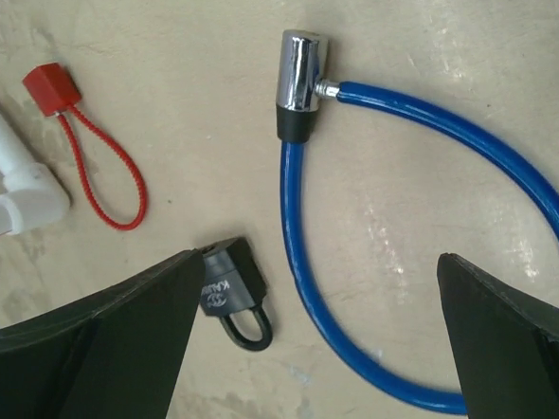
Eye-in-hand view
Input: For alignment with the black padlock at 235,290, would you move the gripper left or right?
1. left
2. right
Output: 1
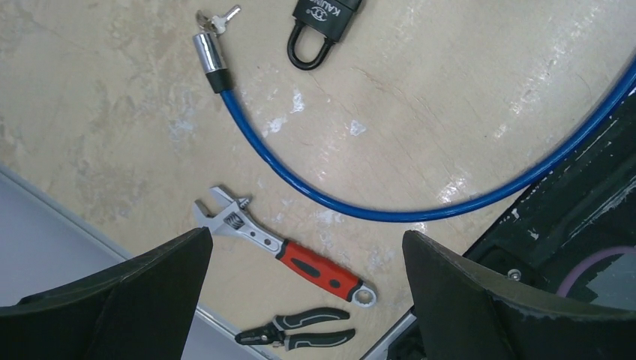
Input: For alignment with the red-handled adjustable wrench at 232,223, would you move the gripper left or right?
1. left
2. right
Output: 1
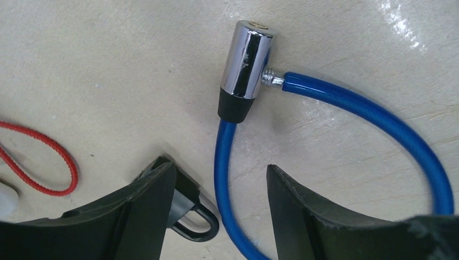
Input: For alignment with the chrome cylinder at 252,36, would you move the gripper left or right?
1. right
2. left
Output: 1
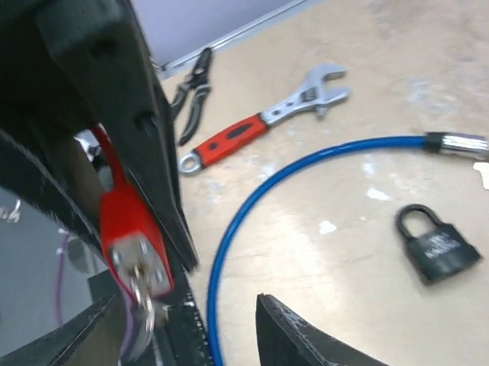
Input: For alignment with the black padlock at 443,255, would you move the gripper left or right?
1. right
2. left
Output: 1
